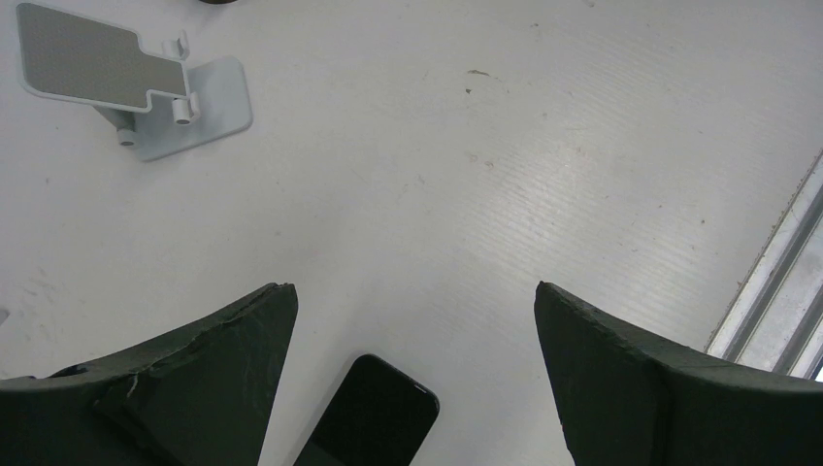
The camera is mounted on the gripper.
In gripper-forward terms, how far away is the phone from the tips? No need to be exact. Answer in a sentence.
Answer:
Projected onto the approach axis, the distance from the fingertips to the phone comes to 9 mm.
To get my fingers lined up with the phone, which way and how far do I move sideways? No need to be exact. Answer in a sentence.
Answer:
Relative to the jaws, the side-to-side position of the phone is 25 mm left.
